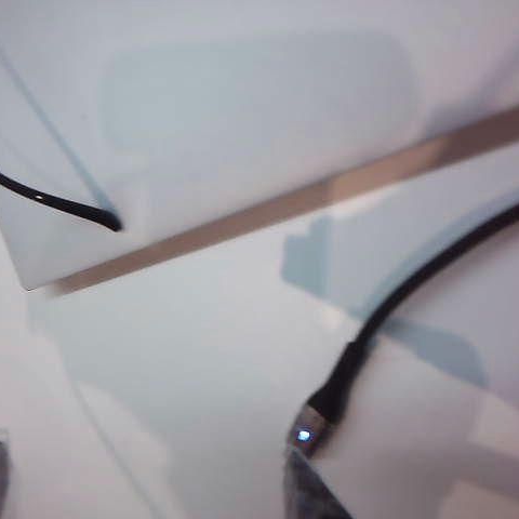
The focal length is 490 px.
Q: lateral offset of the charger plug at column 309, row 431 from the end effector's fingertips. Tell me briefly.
Estimate: 4.5 centimeters to the right.

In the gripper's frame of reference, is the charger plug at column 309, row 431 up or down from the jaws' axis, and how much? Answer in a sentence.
Move 4.4 centimeters down.

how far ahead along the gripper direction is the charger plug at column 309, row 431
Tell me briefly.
4.0 centimeters.

